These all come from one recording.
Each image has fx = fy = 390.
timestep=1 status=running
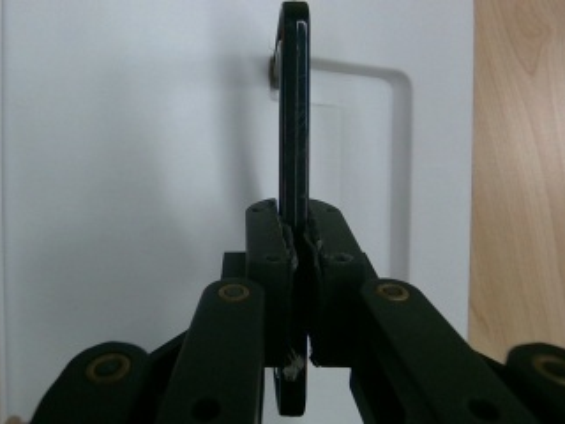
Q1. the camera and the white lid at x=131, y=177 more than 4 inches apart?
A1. yes

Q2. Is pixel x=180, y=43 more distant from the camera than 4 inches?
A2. yes

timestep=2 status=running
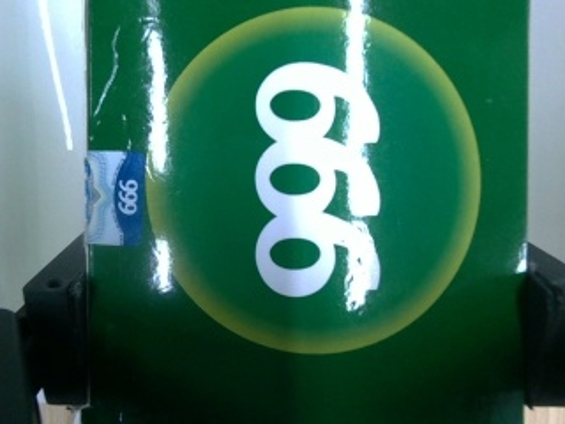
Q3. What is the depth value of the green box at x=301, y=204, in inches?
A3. 2.8

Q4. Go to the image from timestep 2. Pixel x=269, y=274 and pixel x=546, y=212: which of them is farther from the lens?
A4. pixel x=546, y=212

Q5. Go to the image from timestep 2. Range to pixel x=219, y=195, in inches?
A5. 2.7

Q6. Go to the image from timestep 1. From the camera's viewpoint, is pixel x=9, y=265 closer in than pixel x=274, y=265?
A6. no

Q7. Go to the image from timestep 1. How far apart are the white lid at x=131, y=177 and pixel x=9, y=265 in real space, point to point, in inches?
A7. 2.6

